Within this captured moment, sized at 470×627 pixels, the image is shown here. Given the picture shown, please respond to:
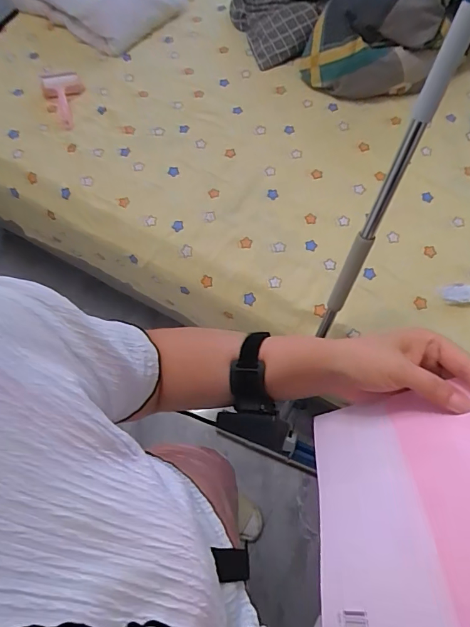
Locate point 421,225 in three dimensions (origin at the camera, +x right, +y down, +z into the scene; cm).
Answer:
(48.3, -22.8, 110.2)

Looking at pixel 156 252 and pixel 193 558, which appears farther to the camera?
pixel 156 252

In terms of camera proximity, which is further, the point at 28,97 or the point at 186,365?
the point at 28,97

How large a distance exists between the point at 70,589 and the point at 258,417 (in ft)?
0.794

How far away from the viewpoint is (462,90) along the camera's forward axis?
49.12 inches

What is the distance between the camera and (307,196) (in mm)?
1107

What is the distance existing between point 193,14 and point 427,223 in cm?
85.5

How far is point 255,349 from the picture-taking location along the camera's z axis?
42.8 cm

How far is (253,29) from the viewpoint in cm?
117.8

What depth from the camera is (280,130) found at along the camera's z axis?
3.757 feet

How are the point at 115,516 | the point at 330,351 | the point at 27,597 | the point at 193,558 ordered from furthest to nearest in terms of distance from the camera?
the point at 330,351, the point at 193,558, the point at 115,516, the point at 27,597

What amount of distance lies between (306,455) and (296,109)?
39.87 inches

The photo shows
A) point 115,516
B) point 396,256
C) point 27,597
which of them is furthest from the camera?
point 396,256

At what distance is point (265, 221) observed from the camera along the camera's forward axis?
3.535 ft

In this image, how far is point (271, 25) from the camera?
1.131m

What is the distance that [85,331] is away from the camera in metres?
0.313

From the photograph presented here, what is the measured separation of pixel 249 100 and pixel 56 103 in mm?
531

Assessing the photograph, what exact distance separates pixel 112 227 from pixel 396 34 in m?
0.857

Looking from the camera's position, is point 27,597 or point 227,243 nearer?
point 27,597

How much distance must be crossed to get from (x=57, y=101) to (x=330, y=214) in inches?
31.70

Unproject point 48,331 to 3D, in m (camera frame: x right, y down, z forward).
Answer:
(-0.124, 0.012, 0.283)

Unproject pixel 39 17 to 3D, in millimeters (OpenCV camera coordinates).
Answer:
(-578, -872, 1254)

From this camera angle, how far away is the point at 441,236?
3.581 ft
